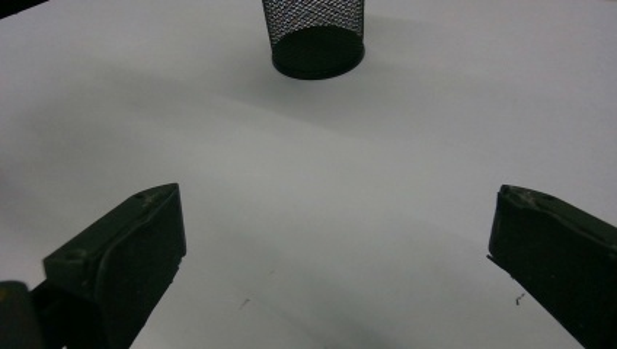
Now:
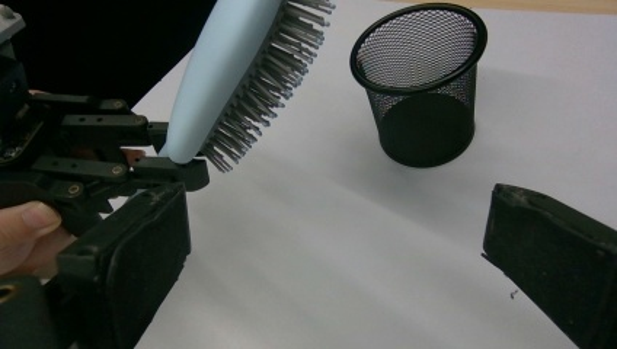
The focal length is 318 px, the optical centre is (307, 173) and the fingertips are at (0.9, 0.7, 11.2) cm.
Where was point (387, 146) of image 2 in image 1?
[279, 58]
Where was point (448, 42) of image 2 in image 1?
out of view
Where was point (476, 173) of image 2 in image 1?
[371, 88]
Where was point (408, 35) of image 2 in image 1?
out of view
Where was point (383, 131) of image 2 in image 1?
[277, 45]
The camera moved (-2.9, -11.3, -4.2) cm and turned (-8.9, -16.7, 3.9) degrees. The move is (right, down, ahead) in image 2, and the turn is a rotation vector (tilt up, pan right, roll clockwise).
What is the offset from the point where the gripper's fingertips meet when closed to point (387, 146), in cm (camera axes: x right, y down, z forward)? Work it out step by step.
Same point in image 1: (279, 58)
Lens distortion: small
Without the rotation = (279, 58) rotated by (8.9, 16.7, -3.9) degrees = (364, -5)
Parallax in y = -5 − 146 = -151 px
Pixels from centre = -5 − 173 = -178 px
Depth = (focal length × move down − pixels from centre × move ahead) / parallax = (318 × (-11.3) − (-178) × (-4.2)) / (-151) = (-3593.4 − 747.6) / (-151) = -4341 / (-151) = 28.7 cm
Right of the camera = (x − centre x) × depth / focal length = (387 − 307) × 28.7 / 318 = 7.2 cm
Down from the camera = (y − centre y) × depth / focal length = (146 − 173) × 28.7 / 318 = -2.4 cm
From the fingertips = (right, down, depth) − fingertips = (7.2, -2.4, 28.7) − (0.9, 0.7, 11.2) = (6.3, -3.1, 17.5) cm
Is that point where the fingertips would close? no
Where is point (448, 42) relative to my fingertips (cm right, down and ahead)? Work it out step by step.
Same point in image 1: out of view, so can't triangulate
Depth ≈ 24.5 cm
Right of the camera ≈ 11.0 cm
Down from the camera ≈ -10.2 cm
From the fingertips = (right, down, depth) − fingertips = (11.0, -10.2, 24.5) − (0.9, 0.7, 11.2) = (10.1, -10.9, 13.3) cm
Is that point where the fingertips would close? no
